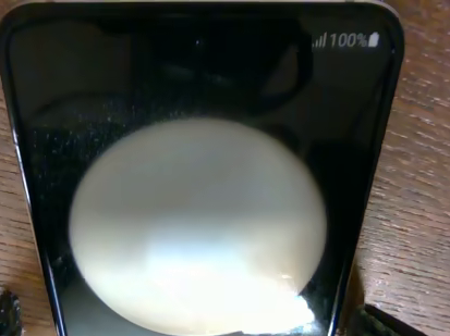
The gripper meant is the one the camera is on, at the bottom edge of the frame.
### Relative to the gripper, where exactly is the phone at (x=282, y=66): left/right, above/below, ahead/behind, in centimetres? Count right and down and forward as positive.
(1.8, -6.5, 0.0)

